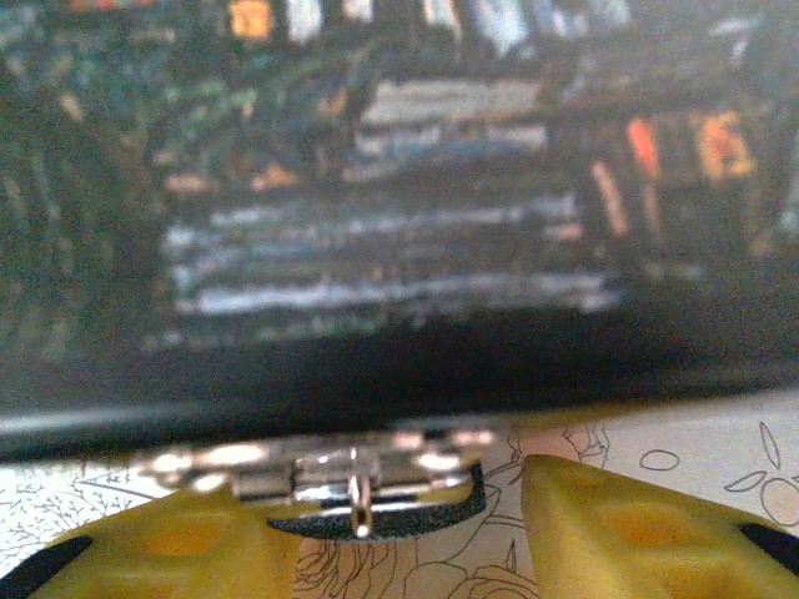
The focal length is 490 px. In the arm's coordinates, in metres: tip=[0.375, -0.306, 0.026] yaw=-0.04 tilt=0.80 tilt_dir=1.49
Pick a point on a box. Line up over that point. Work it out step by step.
Box: pixel (375, 250)
Going straight down, the gripper lands at: (413, 478)
Gap right in the picture ≈ -0.006 m
Gap up in the picture ≈ 0.020 m
Picture right, in the arm's axes = (cos(yaw), sin(yaw)) = (cos(-0.04), sin(-0.04)) = (0.999, -0.040)
Picture up, in the arm's axes = (-sin(yaw), cos(yaw)) = (0.040, 0.999)
Move = gap right × picture right + gap up × picture up = -0.006 × (0.999, -0.040) + 0.020 × (0.040, 0.999) = (-0.005, 0.020) m
Target = tip + move = (0.375, -0.306) + (-0.005, 0.020) = (0.370, -0.286) m
Length of the move = √((-0.005)² + 0.020²) = 0.021 m
Lined up already (within 0.02 m)? 0.021 ≥ 0.02, so no
